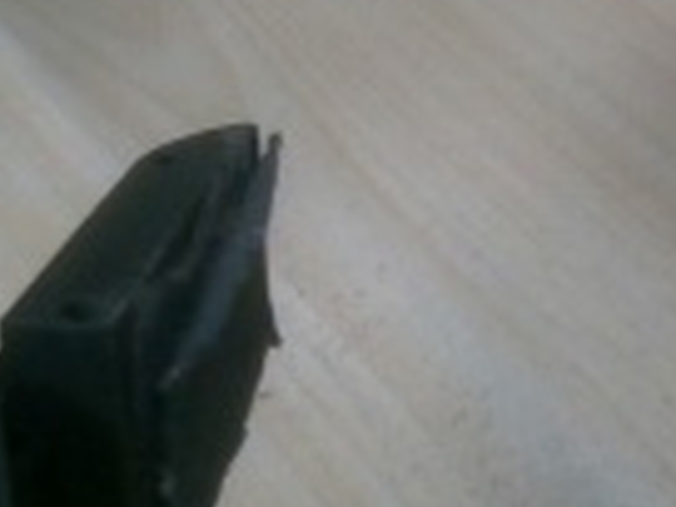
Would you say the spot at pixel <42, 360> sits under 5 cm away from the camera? no
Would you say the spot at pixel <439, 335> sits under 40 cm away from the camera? yes
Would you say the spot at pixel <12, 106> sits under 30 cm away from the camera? yes
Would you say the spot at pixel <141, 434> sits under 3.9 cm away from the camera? no
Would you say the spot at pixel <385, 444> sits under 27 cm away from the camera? yes
